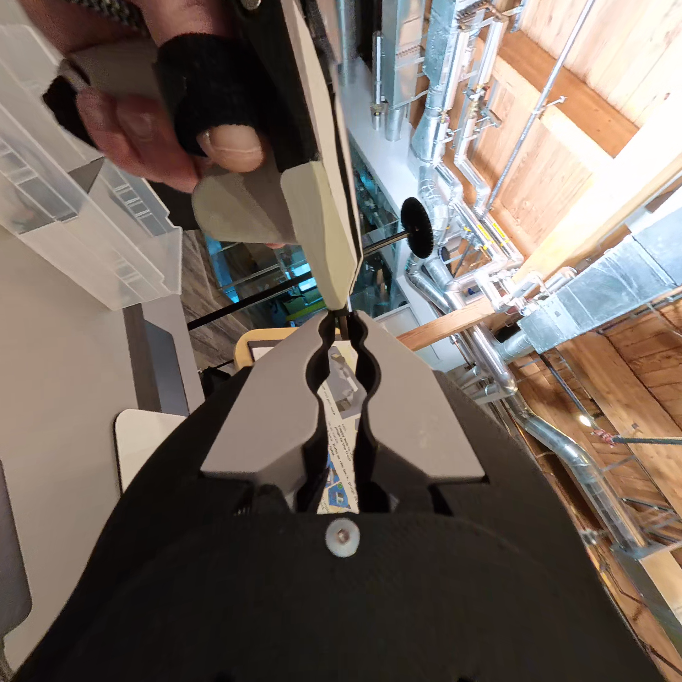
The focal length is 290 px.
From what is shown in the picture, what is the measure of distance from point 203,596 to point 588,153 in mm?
2808

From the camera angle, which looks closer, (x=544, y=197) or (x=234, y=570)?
(x=234, y=570)

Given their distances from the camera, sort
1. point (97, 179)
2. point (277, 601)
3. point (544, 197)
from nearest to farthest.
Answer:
point (277, 601) → point (97, 179) → point (544, 197)

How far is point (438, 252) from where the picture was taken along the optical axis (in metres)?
3.732

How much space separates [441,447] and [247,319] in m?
4.690

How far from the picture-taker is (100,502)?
295 millimetres

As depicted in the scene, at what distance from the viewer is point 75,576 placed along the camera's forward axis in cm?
24.7

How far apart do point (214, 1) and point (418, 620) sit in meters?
0.147

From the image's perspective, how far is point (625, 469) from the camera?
10.237ft

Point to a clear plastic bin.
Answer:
(92,221)

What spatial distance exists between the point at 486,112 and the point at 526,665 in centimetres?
385.3

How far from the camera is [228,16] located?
0.082 metres

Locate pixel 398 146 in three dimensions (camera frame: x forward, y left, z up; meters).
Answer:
(3.667, -0.731, 2.487)

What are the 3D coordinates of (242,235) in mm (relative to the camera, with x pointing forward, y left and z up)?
(115, 40, 43)

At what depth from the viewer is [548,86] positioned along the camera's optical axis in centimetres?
183.7

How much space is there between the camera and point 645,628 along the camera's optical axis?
11.250 ft

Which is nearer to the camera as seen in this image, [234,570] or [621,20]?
[234,570]

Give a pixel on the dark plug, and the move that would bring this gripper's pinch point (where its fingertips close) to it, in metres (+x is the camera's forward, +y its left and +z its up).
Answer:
[344,328], offset (-0.018, -0.001, -0.009)

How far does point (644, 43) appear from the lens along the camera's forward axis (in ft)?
5.516
